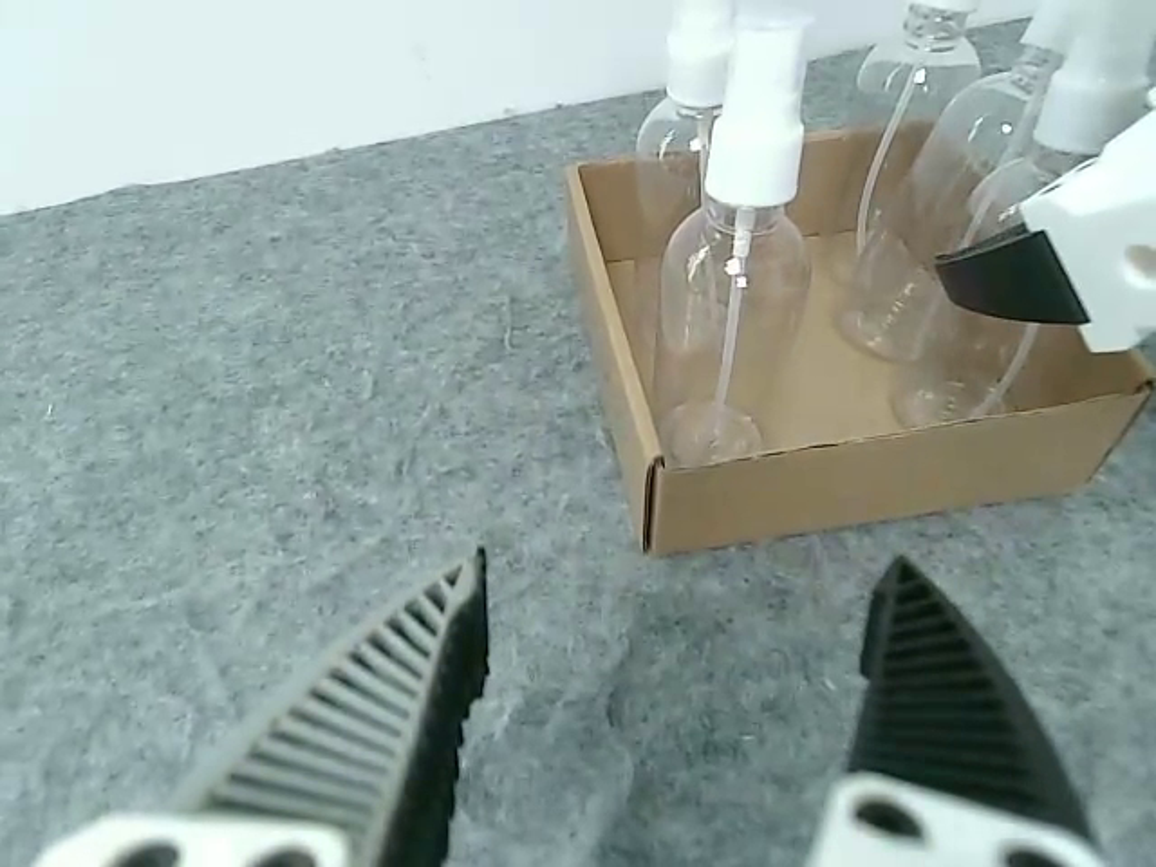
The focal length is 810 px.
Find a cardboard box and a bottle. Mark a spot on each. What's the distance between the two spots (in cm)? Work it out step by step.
Cardboard box: pixel (840, 465), depth: about 23.0 cm
Bottle: pixel (736, 266), depth: about 22.5 cm
Offset across the image: about 6.3 cm
Depth offset = 23.0 - 22.5 = 0.5 cm
Distance = sqrt(offset across the image^2 + depth offset^2) = sqrt(6.3^2 + 0.5^2) = 6.3 cm
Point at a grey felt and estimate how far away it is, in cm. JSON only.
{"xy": [295, 380], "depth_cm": 30.8}
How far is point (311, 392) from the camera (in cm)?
30.3
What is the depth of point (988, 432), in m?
0.228
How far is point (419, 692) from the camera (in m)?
0.095
